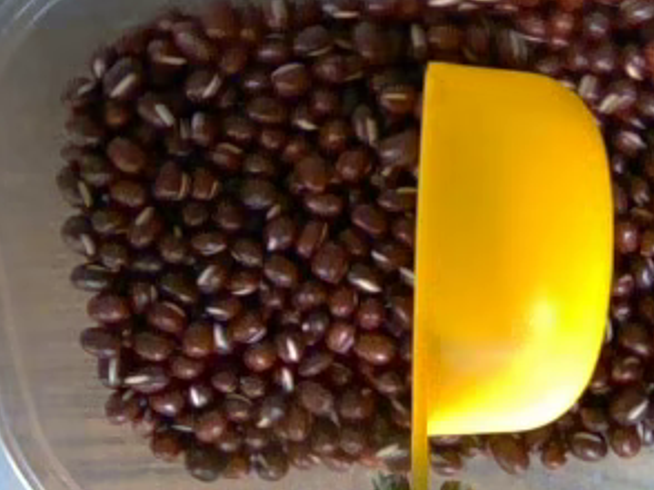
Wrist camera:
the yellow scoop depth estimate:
4 inches.
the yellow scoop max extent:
2 inches.
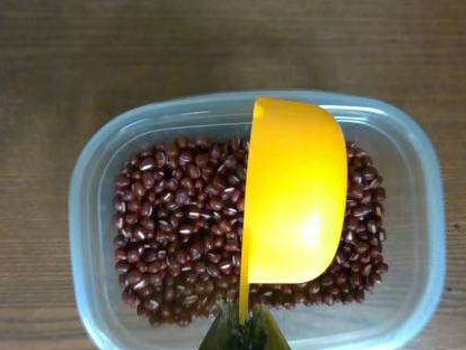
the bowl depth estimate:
6 inches.
